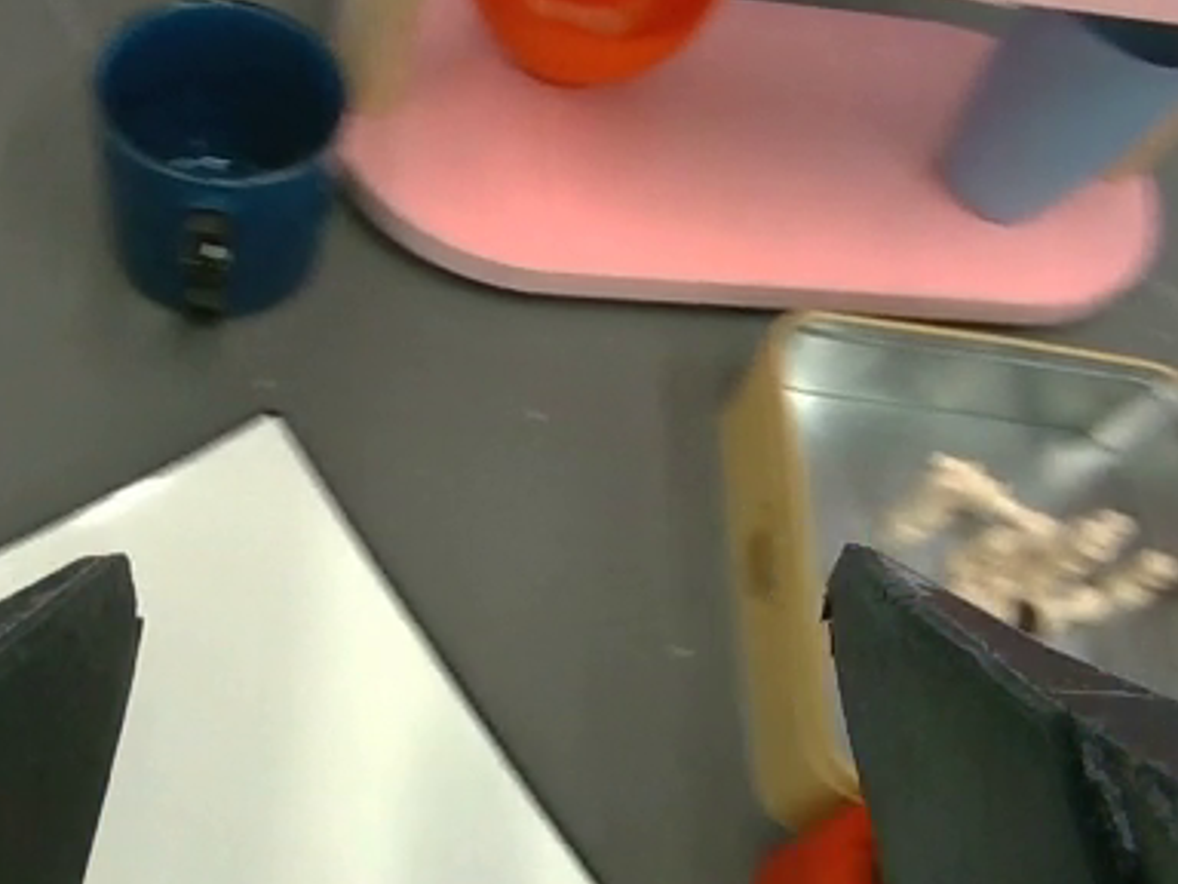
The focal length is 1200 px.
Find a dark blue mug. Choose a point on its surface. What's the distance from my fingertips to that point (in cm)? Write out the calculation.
Where the fingertips would meet: at (477, 583), depth ≈ 14.9 cm
Dark blue mug: at (219, 90), depth ≈ 45.6 cm
Ahead = object depth - fingertip depth = 45.6 - 14.9 = 30.7 cm
Right of the fingertips ≈ -9.6 cm
Down from the fingertips ≈ -14.8 cm
Distance = sqrt(ahead^2 + right^2 + down^2) = sqrt(30.7^2 + (-9.6)^2 + (-14.8)^2) = 35.4 cm
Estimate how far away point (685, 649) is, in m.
0.431
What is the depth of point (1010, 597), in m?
0.451
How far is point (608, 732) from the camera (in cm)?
41.0
